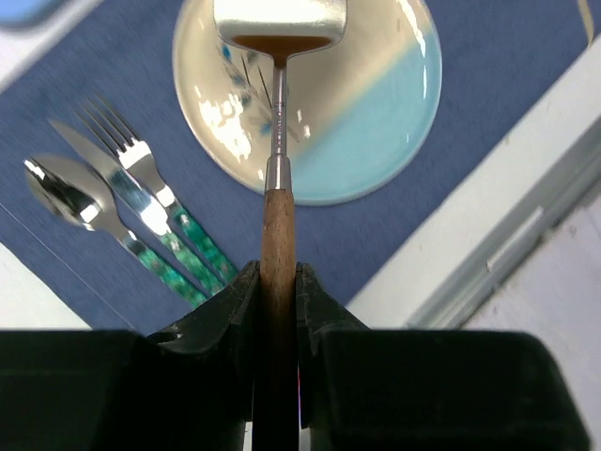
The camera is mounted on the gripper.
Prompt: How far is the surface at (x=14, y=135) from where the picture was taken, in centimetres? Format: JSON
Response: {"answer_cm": 26.7}

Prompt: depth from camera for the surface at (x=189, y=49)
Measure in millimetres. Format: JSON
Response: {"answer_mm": 276}

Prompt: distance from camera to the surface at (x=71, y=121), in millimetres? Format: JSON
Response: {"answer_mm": 272}

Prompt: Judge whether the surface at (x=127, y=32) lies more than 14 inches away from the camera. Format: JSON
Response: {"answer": false}

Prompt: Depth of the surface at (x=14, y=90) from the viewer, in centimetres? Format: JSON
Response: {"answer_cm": 26.6}

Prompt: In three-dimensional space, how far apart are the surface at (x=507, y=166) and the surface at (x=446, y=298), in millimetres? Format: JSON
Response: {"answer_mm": 126}

